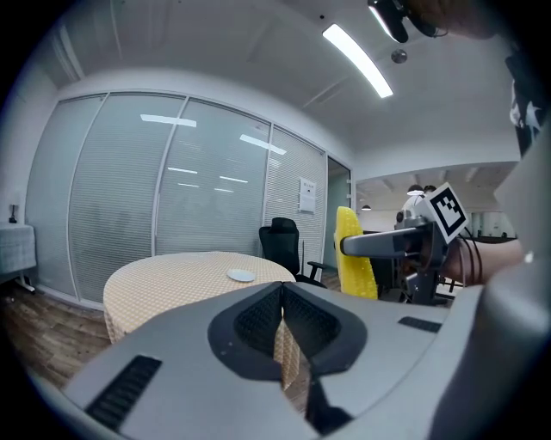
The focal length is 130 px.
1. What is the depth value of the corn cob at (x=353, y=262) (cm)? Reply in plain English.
The corn cob at (x=353, y=262) lies at roughly 15.6 centimeters from the camera.
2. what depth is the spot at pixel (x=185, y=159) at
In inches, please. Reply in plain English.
Along the camera's viewing axis, the spot at pixel (x=185, y=159) is 40.4 inches out.
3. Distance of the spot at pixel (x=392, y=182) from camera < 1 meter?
No.
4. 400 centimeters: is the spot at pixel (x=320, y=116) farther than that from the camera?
No.
